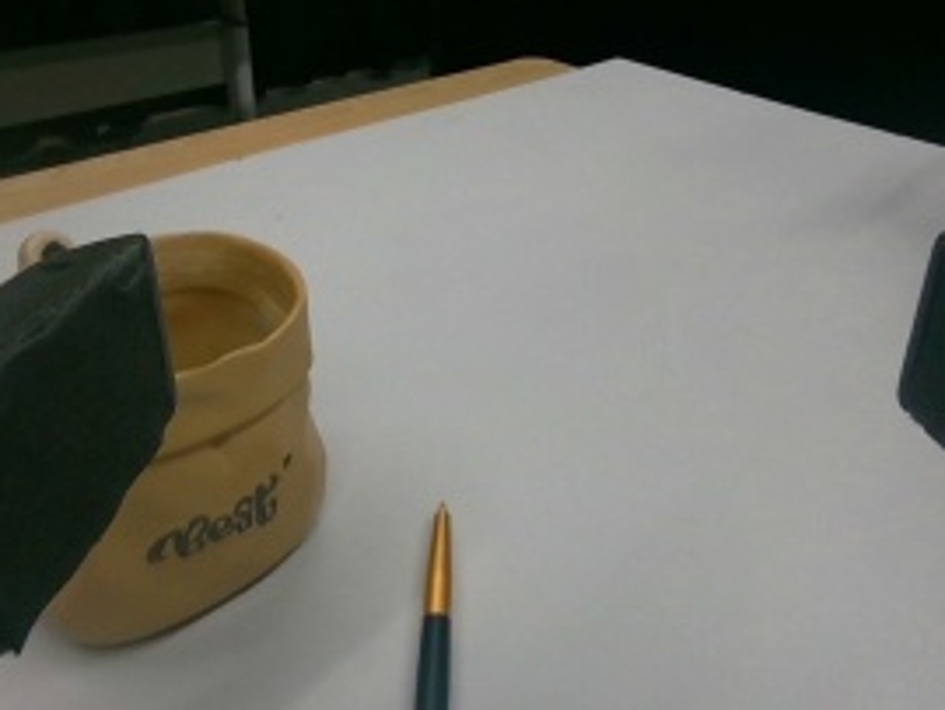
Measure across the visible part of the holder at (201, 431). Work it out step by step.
Real size ≈ 10.0 cm
Opposite edges: (163, 631), (273, 251)
Size in the image = √((273 - 163)² + (631 - 251)²) = 396 px
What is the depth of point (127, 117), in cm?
216.7
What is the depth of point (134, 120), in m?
2.188
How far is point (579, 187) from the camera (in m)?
0.453
